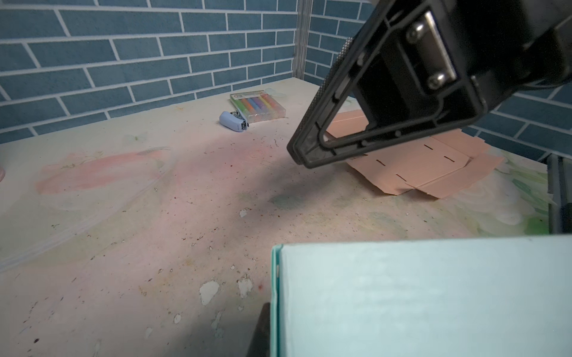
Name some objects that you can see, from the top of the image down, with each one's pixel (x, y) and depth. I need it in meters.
- colorful marker set: [258, 106]; 0.501 m
- blue stapler: [234, 120]; 0.426 m

